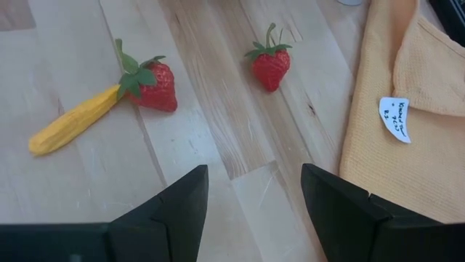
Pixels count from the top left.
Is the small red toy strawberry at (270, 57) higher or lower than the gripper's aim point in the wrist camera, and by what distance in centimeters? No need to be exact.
Up 5 centimeters.
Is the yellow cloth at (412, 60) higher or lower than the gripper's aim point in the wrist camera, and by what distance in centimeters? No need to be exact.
Up 4 centimeters.
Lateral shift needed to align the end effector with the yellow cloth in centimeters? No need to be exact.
Right 19 centimeters.
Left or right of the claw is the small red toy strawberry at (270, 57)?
Right.
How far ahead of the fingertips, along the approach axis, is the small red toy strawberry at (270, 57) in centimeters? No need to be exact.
10 centimeters.
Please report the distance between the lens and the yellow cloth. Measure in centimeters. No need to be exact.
27 centimeters.
